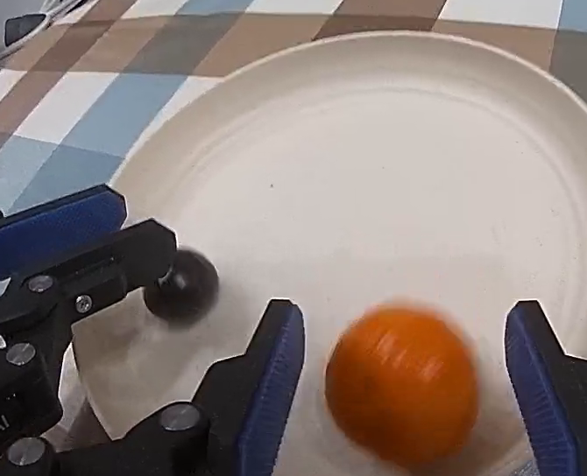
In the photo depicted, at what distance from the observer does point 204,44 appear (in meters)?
0.36

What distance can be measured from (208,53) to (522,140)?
0.23m

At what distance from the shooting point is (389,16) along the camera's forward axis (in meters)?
0.31

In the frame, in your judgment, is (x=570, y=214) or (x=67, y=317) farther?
(x=570, y=214)

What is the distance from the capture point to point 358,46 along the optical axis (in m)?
0.26

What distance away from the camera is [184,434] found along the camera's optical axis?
8.0 cm

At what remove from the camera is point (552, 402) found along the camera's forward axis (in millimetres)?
79

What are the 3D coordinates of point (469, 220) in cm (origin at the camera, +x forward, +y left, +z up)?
(20.3, -6.9, 0.6)

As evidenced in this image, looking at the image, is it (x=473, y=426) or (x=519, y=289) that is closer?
(x=473, y=426)

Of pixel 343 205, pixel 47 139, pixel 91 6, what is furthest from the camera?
pixel 91 6

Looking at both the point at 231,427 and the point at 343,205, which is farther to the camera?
the point at 343,205

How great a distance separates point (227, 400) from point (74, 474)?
0.099ft

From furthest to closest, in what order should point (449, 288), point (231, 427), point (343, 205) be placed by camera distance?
point (343, 205) → point (449, 288) → point (231, 427)

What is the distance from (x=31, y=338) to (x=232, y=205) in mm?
137

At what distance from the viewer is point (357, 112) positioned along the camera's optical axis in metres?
0.25

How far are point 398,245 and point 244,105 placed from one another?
11.2 cm

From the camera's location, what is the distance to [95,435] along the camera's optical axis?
0.21 metres

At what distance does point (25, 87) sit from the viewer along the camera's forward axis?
425 millimetres

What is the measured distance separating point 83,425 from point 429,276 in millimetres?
160

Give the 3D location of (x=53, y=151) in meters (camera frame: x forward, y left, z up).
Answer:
(0.341, 0.167, 0.054)

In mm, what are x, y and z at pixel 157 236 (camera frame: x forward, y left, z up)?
(182, 47, 0)

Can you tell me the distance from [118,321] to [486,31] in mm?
243

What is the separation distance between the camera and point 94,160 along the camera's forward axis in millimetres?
318
